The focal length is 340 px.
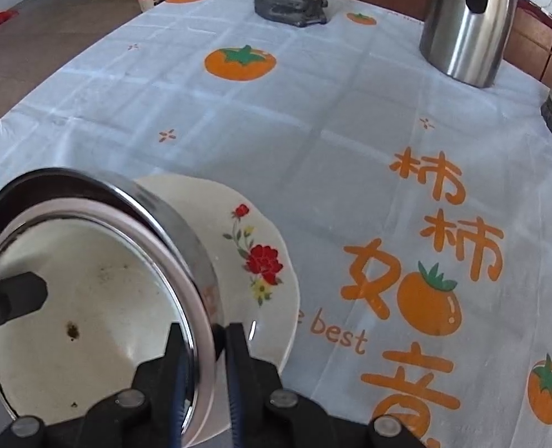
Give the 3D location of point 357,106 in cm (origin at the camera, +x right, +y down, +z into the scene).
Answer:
(9.3, -12.7, 35.1)

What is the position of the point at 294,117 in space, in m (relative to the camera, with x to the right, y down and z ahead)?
(0.022, -0.108, 0.334)

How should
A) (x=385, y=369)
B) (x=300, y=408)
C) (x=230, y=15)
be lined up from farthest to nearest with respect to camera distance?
(x=230, y=15) → (x=385, y=369) → (x=300, y=408)

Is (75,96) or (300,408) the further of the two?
(75,96)

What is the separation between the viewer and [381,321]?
0.723 feet

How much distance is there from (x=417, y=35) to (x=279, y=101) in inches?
14.00

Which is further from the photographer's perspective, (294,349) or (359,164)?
(359,164)

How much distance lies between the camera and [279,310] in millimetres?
182

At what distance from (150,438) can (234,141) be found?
0.921ft

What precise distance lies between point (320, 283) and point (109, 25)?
3203 millimetres

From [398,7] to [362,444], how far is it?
2271mm

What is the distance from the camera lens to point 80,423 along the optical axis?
57 mm

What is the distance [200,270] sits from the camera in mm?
113

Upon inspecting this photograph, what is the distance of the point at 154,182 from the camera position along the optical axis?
22.5cm

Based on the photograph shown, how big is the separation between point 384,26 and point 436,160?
0.336 metres

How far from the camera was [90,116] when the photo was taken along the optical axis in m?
0.337

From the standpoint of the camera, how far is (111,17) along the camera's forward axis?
100.08 inches

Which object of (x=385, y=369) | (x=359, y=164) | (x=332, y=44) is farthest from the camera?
(x=332, y=44)

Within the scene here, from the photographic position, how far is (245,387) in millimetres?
82

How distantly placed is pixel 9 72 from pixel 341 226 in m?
3.283

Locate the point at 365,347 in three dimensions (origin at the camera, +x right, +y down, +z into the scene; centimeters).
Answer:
(6.2, 7.9, 21.0)

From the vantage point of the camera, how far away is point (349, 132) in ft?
1.069

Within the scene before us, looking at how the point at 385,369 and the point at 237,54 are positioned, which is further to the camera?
the point at 237,54
